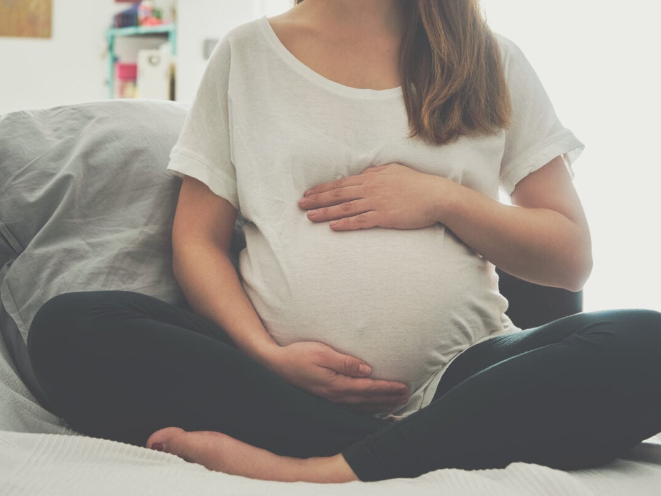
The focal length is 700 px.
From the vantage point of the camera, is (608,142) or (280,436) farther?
(608,142)

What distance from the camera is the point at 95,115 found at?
103cm

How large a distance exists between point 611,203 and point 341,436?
6.35 feet

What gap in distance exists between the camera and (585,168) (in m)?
2.40

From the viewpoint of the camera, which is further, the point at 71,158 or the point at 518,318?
the point at 518,318

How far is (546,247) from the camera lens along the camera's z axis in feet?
2.88

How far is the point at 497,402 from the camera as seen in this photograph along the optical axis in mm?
658

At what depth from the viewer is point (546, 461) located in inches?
25.8

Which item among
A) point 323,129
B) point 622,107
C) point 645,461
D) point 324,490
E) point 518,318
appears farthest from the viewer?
point 622,107

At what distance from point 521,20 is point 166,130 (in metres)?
1.72

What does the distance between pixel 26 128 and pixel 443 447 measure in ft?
2.43

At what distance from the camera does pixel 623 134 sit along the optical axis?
234 cm

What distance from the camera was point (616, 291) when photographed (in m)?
2.39

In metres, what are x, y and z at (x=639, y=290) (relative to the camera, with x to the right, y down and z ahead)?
(1.04, 0.14, 2.34)

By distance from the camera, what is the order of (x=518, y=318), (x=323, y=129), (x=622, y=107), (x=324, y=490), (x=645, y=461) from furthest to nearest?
(x=622, y=107)
(x=518, y=318)
(x=323, y=129)
(x=645, y=461)
(x=324, y=490)

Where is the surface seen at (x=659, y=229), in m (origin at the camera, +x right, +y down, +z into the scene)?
(1.07, -0.06, 2.25)

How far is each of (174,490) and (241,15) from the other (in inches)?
97.5

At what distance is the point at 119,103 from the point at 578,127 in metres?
1.77

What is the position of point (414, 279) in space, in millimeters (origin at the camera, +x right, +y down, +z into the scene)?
(99, 37, 824)

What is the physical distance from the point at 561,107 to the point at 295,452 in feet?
6.45

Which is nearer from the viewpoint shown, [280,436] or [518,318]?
[280,436]

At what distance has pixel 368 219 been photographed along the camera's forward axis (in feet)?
2.81

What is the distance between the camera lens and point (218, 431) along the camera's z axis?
736mm
